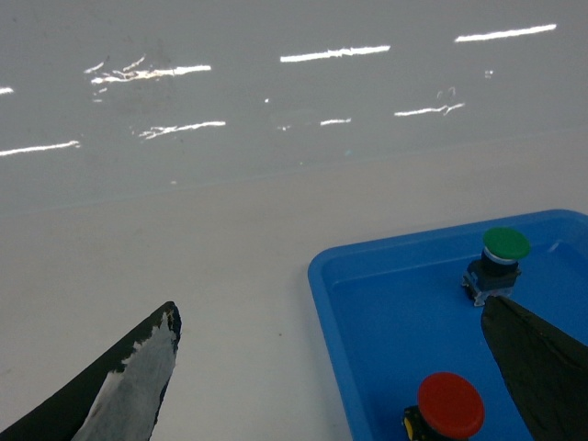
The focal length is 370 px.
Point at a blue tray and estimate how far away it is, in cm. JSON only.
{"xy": [399, 317], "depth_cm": 36.1}
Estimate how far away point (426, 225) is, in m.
0.470
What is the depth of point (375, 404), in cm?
29.7
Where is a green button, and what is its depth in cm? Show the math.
Pixel: (507, 243)
Edge pixels: (484, 243), (529, 243)
Size in the image = 529 - 484 = 45 px
Actual size ≈ 3.9 cm
Distance from the camera = focal length * actual size / size in the image = 370 * 3.9 / 45 = 32.1 cm
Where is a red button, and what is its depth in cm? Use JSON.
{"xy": [450, 403], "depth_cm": 22.2}
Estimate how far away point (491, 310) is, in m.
0.099
